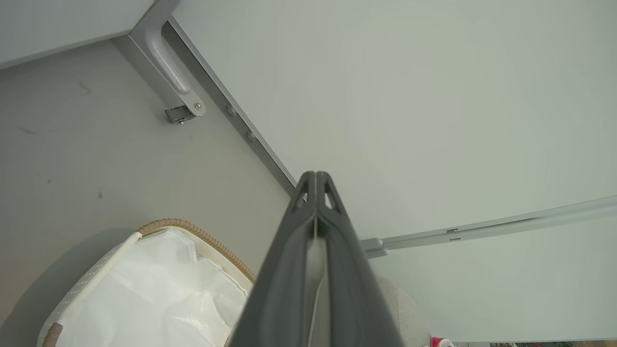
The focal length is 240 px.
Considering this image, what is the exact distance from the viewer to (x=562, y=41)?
415 mm

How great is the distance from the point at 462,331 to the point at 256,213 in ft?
4.455

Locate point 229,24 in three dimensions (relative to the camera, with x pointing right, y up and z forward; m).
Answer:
(-0.184, 0.323, 0.532)

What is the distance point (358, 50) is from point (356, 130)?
7.93 inches

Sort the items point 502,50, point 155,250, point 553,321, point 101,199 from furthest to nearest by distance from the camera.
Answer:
1. point 553,321
2. point 502,50
3. point 101,199
4. point 155,250

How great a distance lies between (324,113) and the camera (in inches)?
24.49

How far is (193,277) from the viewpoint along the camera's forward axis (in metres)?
0.429

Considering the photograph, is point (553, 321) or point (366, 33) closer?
point (366, 33)

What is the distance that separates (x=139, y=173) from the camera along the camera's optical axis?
46.7 centimetres

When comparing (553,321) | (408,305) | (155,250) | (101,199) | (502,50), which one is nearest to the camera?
(155,250)

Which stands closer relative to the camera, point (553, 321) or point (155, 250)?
point (155, 250)

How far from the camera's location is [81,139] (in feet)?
1.313

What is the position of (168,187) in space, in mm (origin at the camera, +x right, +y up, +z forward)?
(-308, -48, 509)

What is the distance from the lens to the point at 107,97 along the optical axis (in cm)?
45.3

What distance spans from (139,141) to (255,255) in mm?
408

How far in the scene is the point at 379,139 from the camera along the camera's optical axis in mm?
637

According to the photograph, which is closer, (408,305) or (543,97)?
(543,97)

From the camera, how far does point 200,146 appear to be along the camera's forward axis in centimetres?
60.9

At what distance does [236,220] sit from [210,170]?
153mm

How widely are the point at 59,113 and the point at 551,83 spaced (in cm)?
94.0

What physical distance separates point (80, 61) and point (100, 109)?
0.099 m

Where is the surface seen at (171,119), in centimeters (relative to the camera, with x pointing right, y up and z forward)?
(-30.2, 10.1, 51.1)

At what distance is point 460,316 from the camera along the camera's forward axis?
3.716ft
